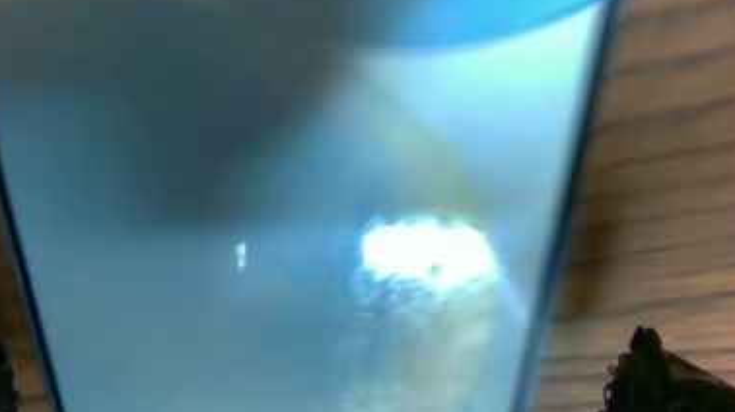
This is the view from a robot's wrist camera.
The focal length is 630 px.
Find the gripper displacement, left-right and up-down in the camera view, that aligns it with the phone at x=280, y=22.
left by 0.5 centimetres and up by 5.1 centimetres
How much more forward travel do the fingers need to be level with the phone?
roughly 0.9 centimetres
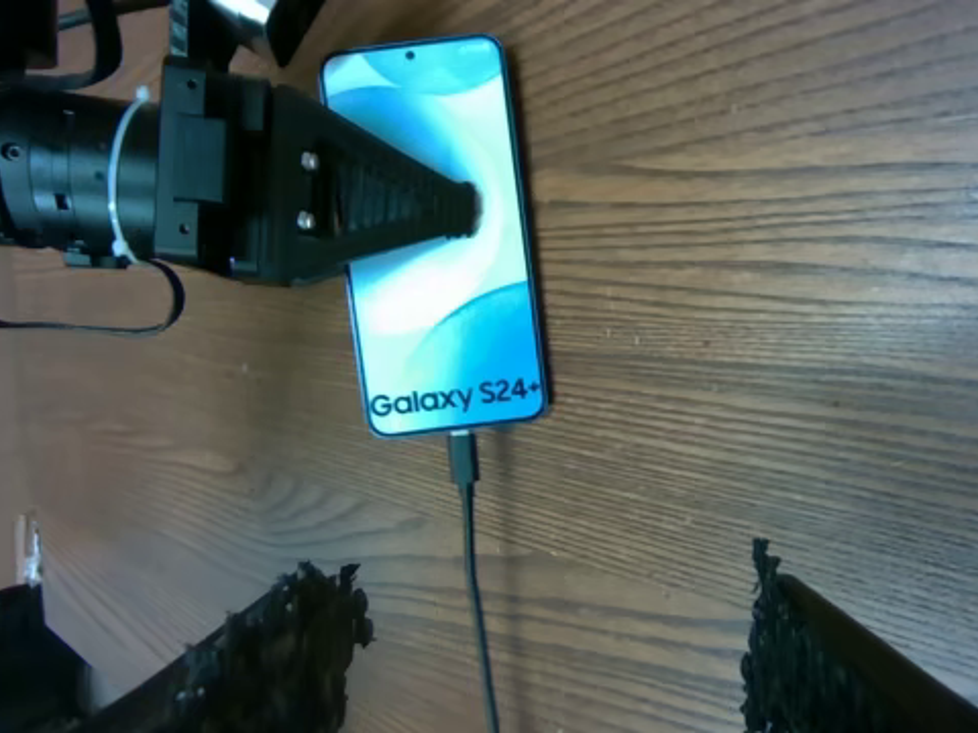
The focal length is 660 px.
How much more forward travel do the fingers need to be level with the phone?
roughly 18.6 centimetres
